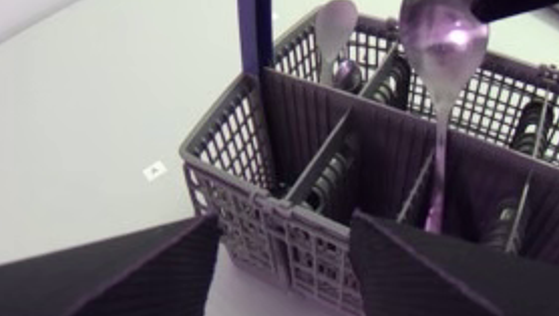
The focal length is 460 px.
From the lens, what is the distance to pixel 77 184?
0.370m

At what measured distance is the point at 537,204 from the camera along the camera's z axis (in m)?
0.205

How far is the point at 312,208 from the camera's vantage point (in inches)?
9.09

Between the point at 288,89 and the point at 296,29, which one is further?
the point at 296,29

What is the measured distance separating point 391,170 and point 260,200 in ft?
0.261

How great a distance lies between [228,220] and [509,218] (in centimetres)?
15.0

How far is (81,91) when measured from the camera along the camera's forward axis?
0.452 metres

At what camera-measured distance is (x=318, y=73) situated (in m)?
0.301

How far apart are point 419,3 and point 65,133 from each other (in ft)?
1.172

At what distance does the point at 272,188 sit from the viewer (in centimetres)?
31.4

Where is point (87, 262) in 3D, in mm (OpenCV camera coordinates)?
(-29, 16, 64)

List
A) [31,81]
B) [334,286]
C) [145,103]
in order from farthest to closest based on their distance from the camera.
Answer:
[31,81], [145,103], [334,286]

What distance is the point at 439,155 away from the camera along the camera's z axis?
0.218 meters

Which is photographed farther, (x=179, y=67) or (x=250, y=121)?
(x=179, y=67)

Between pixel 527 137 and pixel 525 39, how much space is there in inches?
10.51

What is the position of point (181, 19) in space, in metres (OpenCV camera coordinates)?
(-0.118, -0.165, 0.521)

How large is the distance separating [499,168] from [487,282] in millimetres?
173

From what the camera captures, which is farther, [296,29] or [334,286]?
[296,29]

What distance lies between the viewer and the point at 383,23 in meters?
0.275

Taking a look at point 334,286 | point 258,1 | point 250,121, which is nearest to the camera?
point 258,1

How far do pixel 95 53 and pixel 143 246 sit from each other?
481mm

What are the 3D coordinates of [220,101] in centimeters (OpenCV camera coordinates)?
(-3.2, -3.0, 24.5)

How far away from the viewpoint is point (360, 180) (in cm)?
26.4
